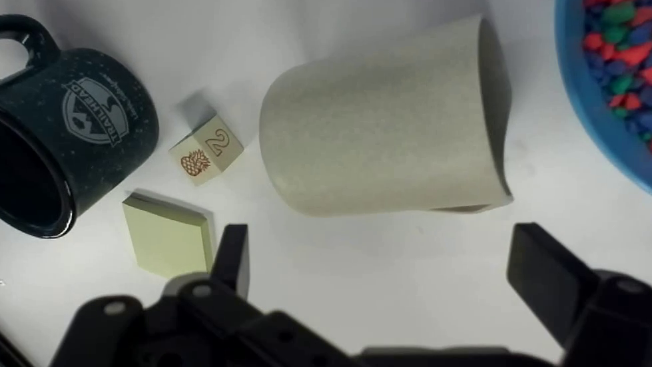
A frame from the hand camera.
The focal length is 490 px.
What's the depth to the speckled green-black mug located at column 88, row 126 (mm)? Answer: approximately 286 mm
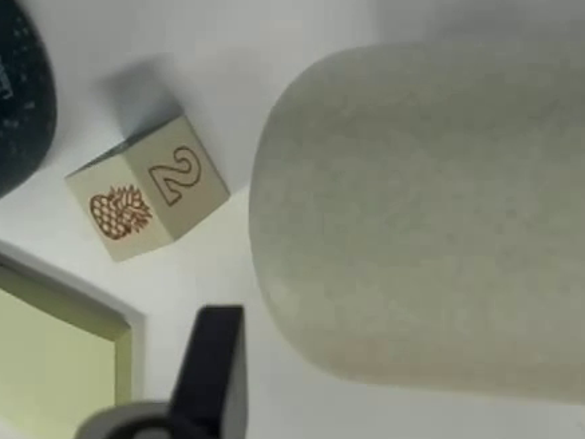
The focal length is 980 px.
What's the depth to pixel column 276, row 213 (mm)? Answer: approximately 196 mm
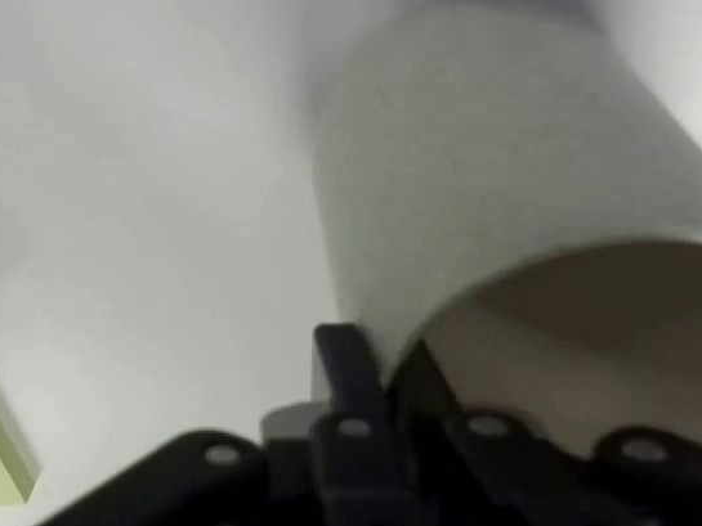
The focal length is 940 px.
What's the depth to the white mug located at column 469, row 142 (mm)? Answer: approximately 173 mm
